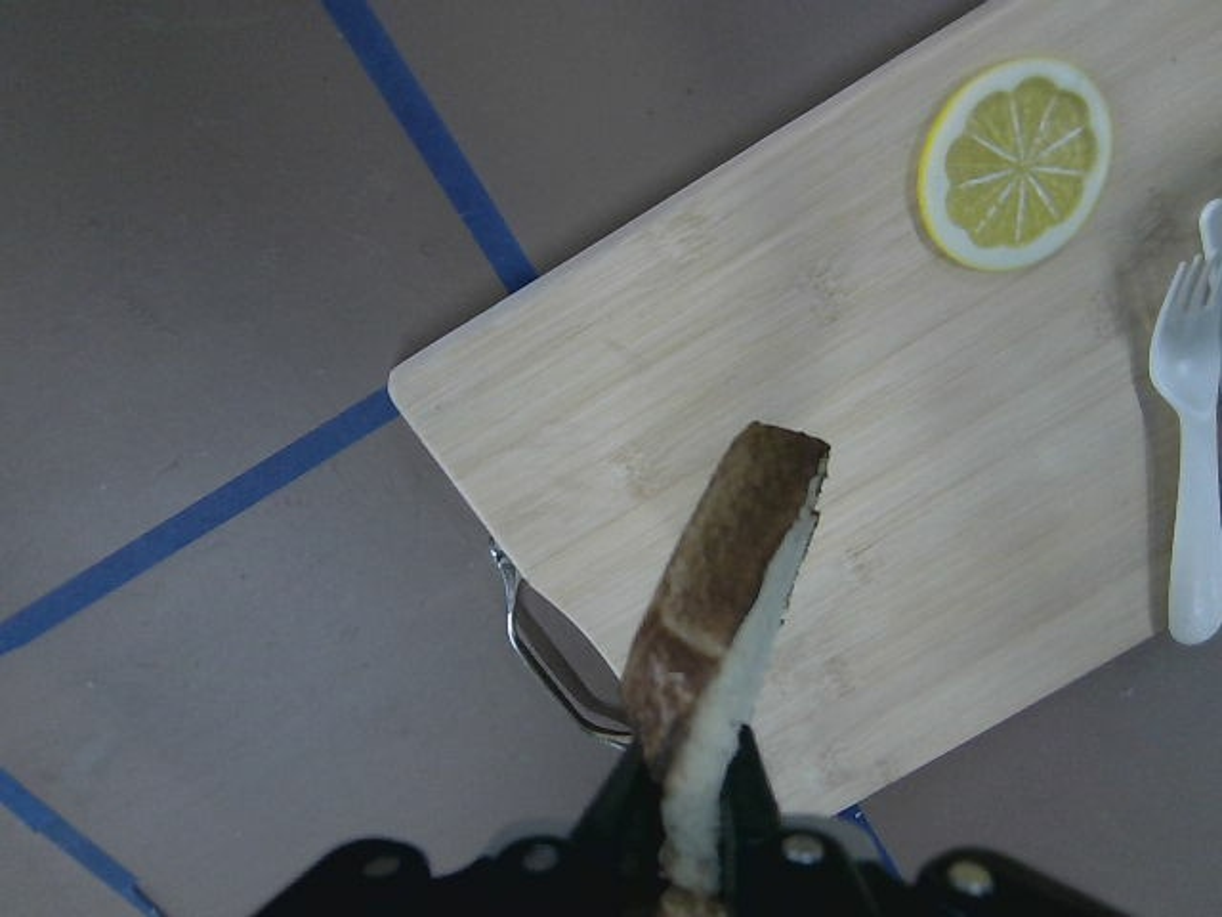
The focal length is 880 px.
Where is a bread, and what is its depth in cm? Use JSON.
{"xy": [701, 648], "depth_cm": 14.2}
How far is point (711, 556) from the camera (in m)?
0.15
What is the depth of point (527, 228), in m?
0.25
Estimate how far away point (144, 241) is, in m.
0.24
